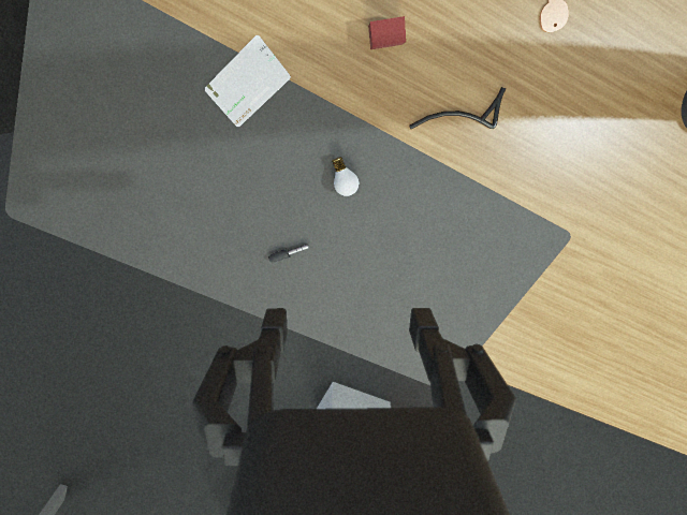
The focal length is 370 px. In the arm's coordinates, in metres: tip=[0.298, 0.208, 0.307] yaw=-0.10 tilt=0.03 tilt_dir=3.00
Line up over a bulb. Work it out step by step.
Bulb: pixel (345, 178)
Spot straight below the gripper: (345, 184)
Offset right in the image ≈ -0.001 m
Offset up in the image ≈ 0.006 m
Image right, in the arm's axes = (cos(yaw), sin(yaw)) = (cos(-0.10), sin(-0.10)) = (0.995, -0.100)
Image up, in the arm's axes = (-sin(yaw), cos(yaw)) = (0.100, 0.995)
Move = offset right × image right + offset up × image up = -0.001 × (0.995, -0.100) + 0.006 × (0.100, 0.995) = (0.000, 0.006) m
Target = tip + move = (0.298, 0.208) + (0.000, 0.006) = (0.298, 0.214) m
Length of the move = √(0.000² + 0.006²) = 0.006 m
Lined up before the move (within 0.02 m)? 0.006 < 0.02, so yes
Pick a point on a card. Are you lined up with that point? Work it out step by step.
Card: pixel (247, 82)
Spot straight below the gripper: (345, 184)
Offset right in the image ≈ -0.113 m
Offset up in the image ≈ 0.106 m
Image right, in the arm's axes = (cos(yaw), sin(yaw)) = (cos(-0.10), sin(-0.10)) = (0.995, -0.100)
Image up, in the arm's axes = (-sin(yaw), cos(yaw)) = (0.100, 0.995)
Move = offset right × image right + offset up × image up = -0.113 × (0.995, -0.100) + 0.106 × (0.100, 0.995) = (-0.102, 0.117) m
Target = tip + move = (0.298, 0.208) + (-0.102, 0.117) = (0.196, 0.325) m
Length of the move = √((-0.102)² + 0.117²) = 0.155 m
Lined up (within 0.02 m)? 0.155 ≥ 0.02, so no
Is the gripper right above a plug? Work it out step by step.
Plug: pixel (286, 253)
Spot straight below the gripper: (345, 184)
Offset right in the image ≈ -0.077 m
Offset up in the image ≈ -0.101 m
Image right, in the arm's axes = (cos(yaw), sin(yaw)) = (cos(-0.10), sin(-0.10)) = (0.995, -0.100)
Image up, in the arm's axes = (-sin(yaw), cos(yaw)) = (0.100, 0.995)
Move = offset right × image right + offset up × image up = -0.077 × (0.995, -0.100) + (-0.101) × (0.100, 0.995) = (-0.087, -0.093) m
Target = tip + move = (0.298, 0.208) + (-0.087, -0.093) = (0.211, 0.115) m
Length of the move = √((-0.087)² + (-0.093)²) = 0.127 m
Lined up (within 0.02 m)? 0.127 ≥ 0.02, so no
